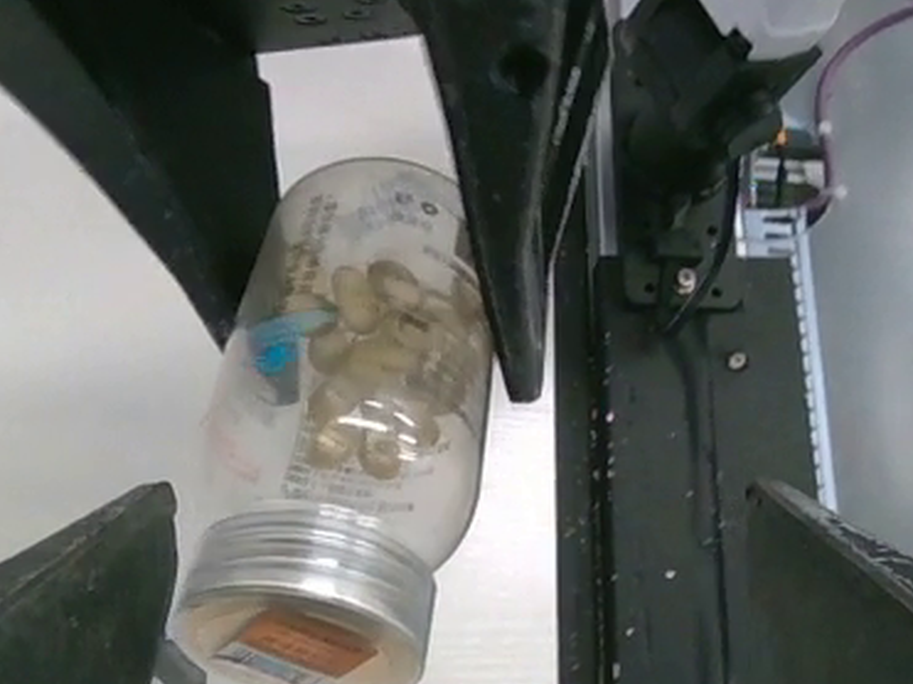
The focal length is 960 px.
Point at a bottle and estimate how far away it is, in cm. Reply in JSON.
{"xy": [345, 419], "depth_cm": 15.4}
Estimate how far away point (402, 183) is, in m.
0.188
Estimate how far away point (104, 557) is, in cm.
11.9
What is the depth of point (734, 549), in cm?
51.8
